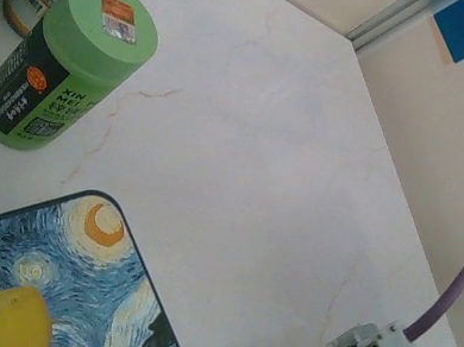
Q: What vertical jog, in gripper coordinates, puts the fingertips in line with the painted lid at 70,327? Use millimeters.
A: 75 down
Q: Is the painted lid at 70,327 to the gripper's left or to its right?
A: left
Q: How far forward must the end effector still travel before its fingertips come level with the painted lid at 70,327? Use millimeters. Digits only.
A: 59
